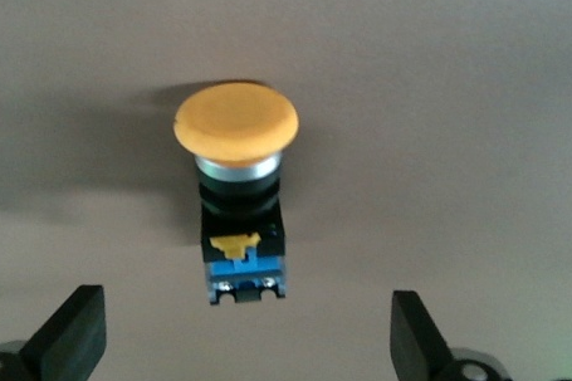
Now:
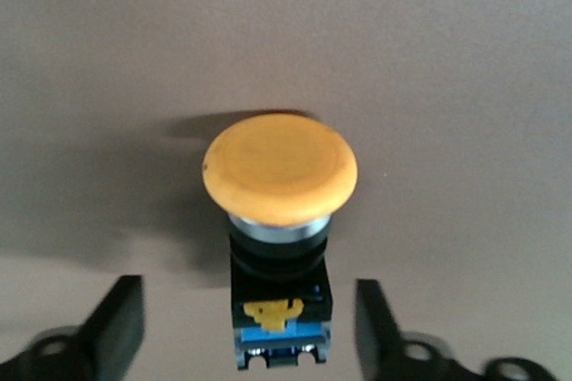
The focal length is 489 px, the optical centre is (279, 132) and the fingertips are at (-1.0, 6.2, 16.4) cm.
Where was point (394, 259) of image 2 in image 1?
[347, 215]
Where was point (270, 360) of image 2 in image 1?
[238, 294]
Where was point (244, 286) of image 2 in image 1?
[210, 224]
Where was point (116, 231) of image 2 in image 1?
[84, 188]
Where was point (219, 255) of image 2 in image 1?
[189, 211]
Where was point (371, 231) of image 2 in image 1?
[324, 188]
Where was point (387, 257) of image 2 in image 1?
[341, 212]
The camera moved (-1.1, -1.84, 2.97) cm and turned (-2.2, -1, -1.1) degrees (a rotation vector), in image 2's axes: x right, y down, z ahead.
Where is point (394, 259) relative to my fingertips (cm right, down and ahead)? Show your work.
In image 1: (347, 215)
Lens distortion: small
With the camera's turn undone = (347, 215) rotated by (2.2, 1, 1.1) degrees = (354, 197)
Shift in y = 197 - 259 = -62 px
Pixels from centre = 197 - 132 = 65 px
Depth = (focal length · move down - pixels from centre · move ahead) / shift = (489 · (-1.84) - 65 · 2.97) / (-62) = (-899.76 - 193.05) / (-62) = -1092.81 / (-62) = 17.6 cm
Right of the camera = (x - centre x) · depth / focal length = (394 - 279) · 17.6 / 489 = 4.1 cm
Down from the camera = (y - centre y) · depth / focal length = (259 - 132) · 17.6 / 489 = 4.6 cm
Offset = (right, down, depth) - fingertips = (4.1, 4.6, 17.6) - (-1.0, 6.2, 16.4) = (5.1, -1.6, 1.2) cm
Is that point where the fingertips would close? no
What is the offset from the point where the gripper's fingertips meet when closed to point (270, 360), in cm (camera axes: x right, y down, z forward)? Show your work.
In image 1: (238, 294)
Lens distortion: small
With the camera's turn undone = (238, 294) rotated by (2.2, 1, 1.1) degrees = (244, 272)
Shift in y = 272 - 360 = -88 px
Pixels from centre = 272 - 132 = 140 px
Depth = (focal length · move down - pixels from centre · move ahead) / shift = (489 · (-1.84) - 140 · 2.97) / (-88) = (-899.76 - 415.8) / (-88) = -1315.56 / (-88) = 14.9 cm
Right of the camera = (x - centre x) · depth / focal length = (270 - 279) · 14.9 / 489 = -0.3 cm
Down from the camera = (y - centre y) · depth / focal length = (360 - 132) · 14.9 / 489 = 6.9 cm
Offset = (right, down, depth) - fingertips = (-0.3, 6.9, 14.9) - (-1.0, 6.2, 16.4) = (0.7, 0.7, -1.5) cm
Is that point where the fingertips would close? yes
